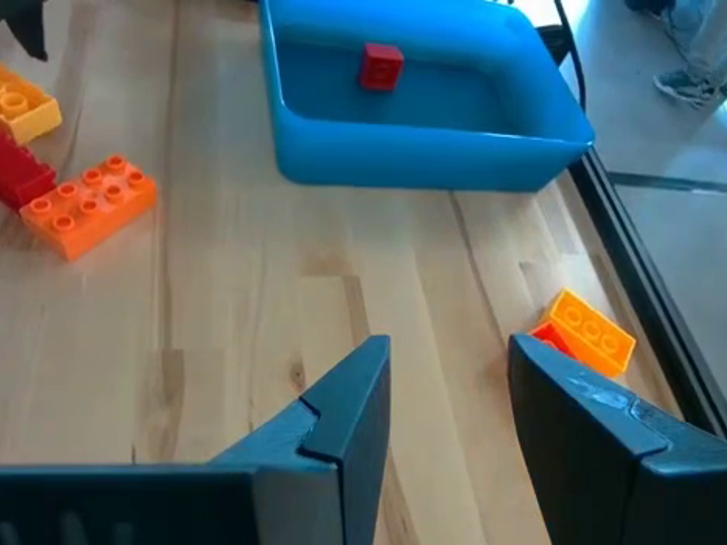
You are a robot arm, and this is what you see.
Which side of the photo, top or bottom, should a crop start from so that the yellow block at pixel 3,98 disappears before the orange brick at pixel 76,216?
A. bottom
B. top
B. top
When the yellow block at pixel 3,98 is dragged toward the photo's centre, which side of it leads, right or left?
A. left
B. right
B. right
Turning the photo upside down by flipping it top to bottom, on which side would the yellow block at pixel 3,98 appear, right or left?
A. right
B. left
B. left
